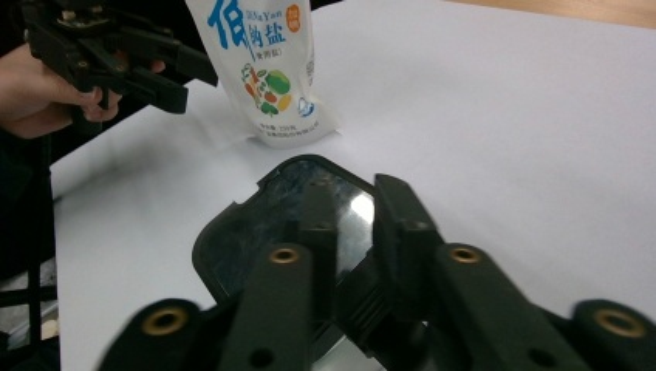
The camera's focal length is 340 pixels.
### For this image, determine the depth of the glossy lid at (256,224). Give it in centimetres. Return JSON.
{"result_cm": 13.9}

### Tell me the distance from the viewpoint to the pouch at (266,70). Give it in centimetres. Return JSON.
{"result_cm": 24.5}

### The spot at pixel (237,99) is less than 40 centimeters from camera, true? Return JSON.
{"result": true}

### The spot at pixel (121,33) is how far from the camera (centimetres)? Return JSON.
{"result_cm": 28.3}

